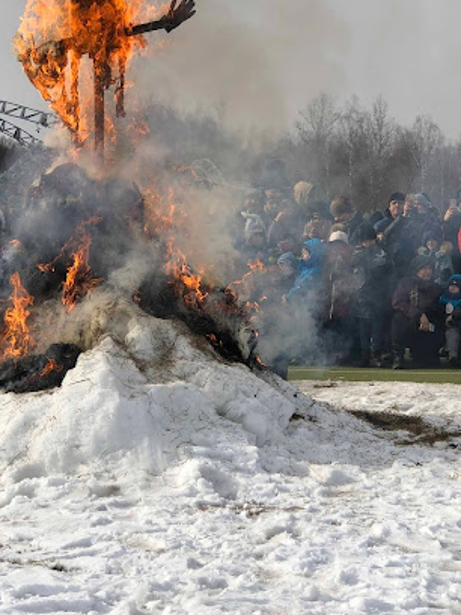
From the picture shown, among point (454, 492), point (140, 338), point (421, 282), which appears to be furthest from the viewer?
point (421, 282)

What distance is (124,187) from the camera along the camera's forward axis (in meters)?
8.49

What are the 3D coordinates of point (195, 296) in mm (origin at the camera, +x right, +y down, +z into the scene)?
(-308, -98, 8269)

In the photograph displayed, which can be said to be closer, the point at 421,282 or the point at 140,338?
the point at 140,338

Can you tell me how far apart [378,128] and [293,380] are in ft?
121

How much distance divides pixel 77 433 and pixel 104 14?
3.99 m

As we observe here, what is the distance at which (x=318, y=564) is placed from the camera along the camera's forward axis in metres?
4.81

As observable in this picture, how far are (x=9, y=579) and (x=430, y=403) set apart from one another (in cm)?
641

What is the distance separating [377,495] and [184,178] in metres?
4.19

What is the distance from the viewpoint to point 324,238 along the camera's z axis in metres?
13.4

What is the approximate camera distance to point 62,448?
642 centimetres

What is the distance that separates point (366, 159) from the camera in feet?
150

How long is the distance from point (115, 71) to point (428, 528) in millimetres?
5186

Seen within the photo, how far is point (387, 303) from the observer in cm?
1352

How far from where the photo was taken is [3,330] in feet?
26.8

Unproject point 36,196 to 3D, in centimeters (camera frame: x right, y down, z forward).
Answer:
(-173, -99, 848)

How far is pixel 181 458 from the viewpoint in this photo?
6.41 meters

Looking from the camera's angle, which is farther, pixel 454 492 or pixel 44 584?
pixel 454 492

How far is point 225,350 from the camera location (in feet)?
26.6

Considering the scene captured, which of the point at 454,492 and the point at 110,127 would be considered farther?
the point at 110,127

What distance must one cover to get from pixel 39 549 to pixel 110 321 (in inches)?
115

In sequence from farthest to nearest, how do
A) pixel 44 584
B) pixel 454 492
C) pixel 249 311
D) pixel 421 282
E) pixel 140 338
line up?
pixel 421 282 → pixel 249 311 → pixel 140 338 → pixel 454 492 → pixel 44 584

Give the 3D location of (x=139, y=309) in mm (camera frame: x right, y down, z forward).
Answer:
(-752, 19, 7834)
